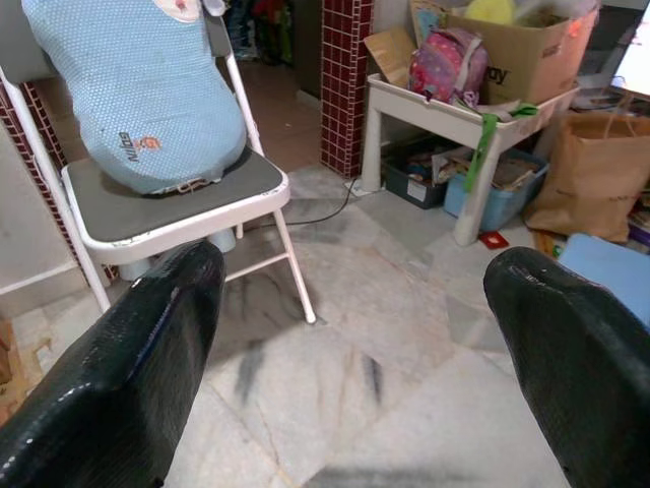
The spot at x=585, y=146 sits 1.12 meters from the camera.
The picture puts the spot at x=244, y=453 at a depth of 0.80 meters.
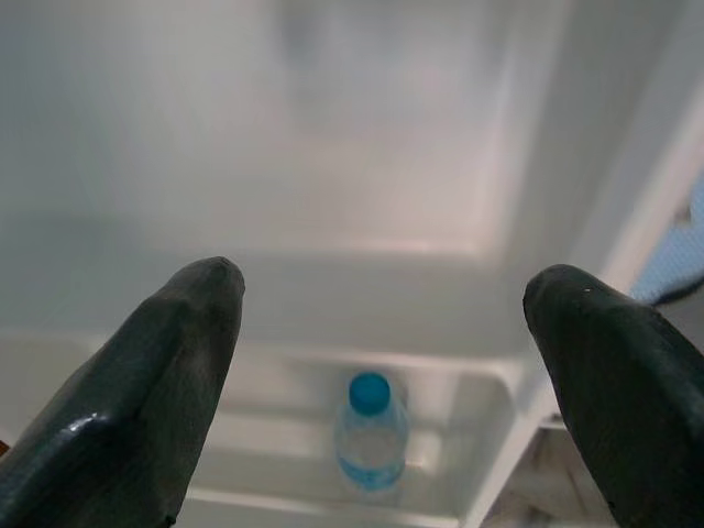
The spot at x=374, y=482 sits 0.38 meters from the camera.
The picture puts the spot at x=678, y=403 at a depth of 0.06 meters.
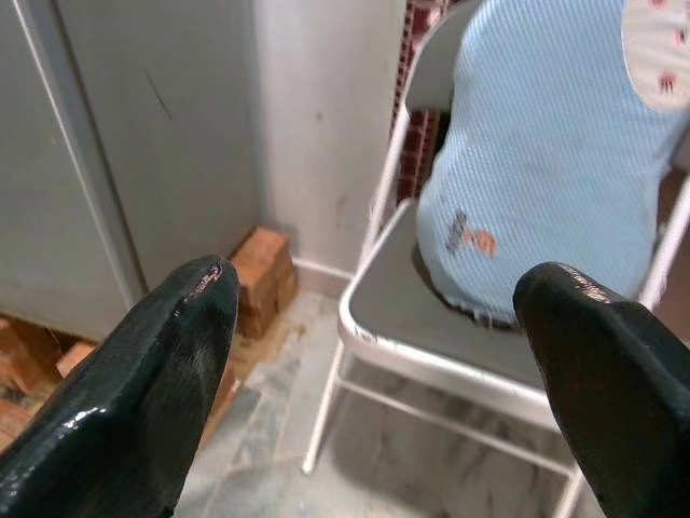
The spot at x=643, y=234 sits 0.51 meters from the camera.
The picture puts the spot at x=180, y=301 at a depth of 0.07 meters.
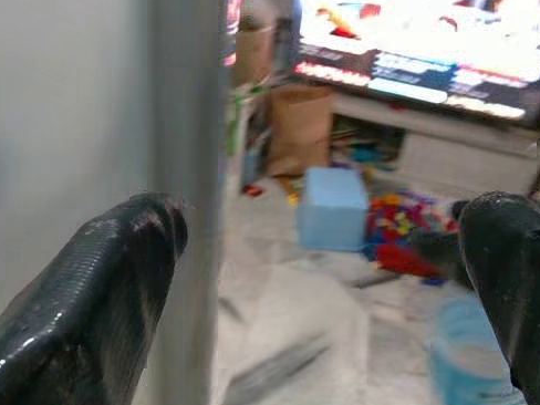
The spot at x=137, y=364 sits 0.08 meters from the camera.
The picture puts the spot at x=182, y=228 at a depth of 0.10 meters.
